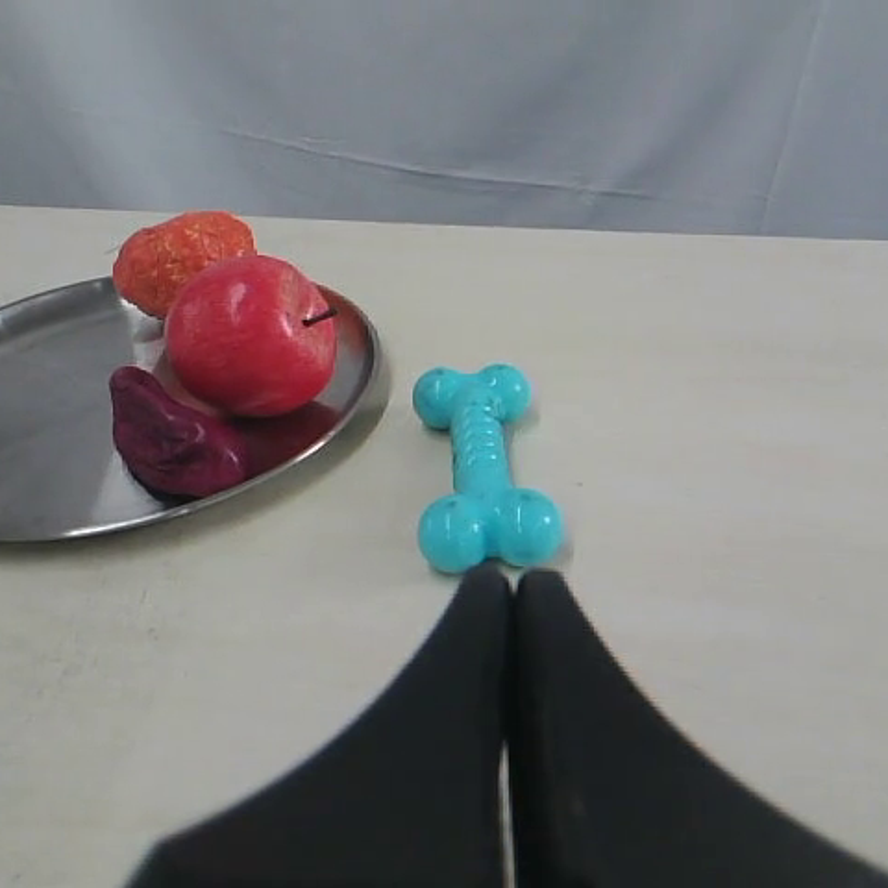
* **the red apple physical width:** 3.3 inches
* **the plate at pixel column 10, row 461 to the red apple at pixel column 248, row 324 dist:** 5.4 inches
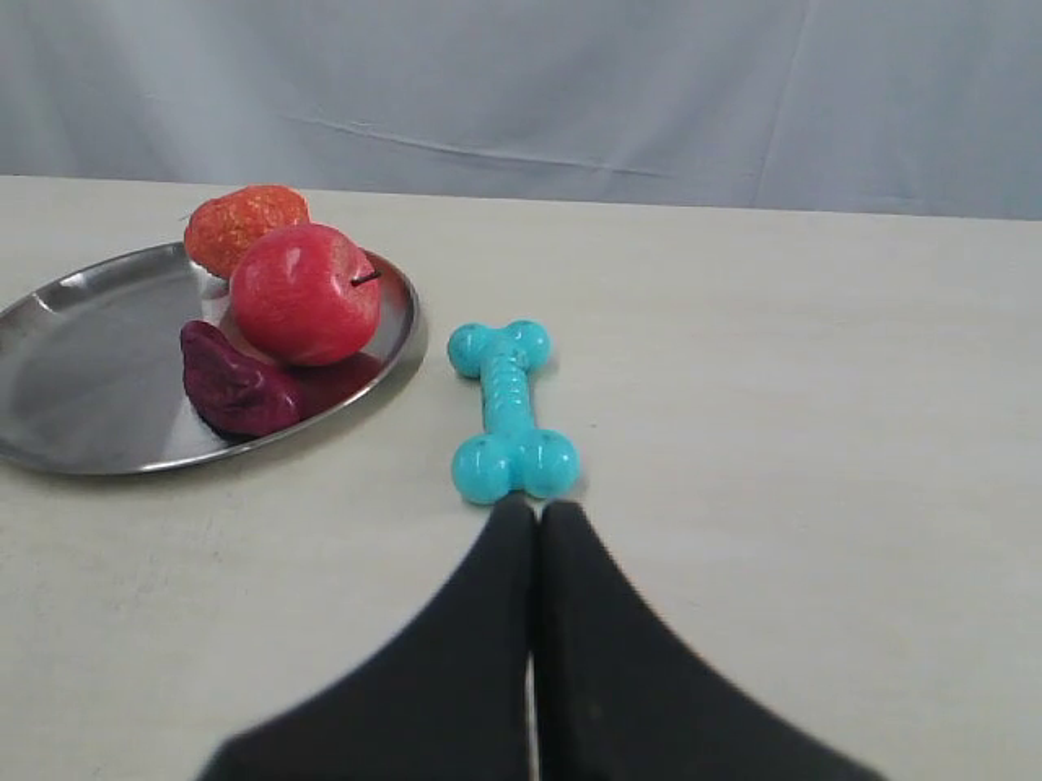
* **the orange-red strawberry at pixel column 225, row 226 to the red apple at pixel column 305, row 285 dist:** 4.8 inches
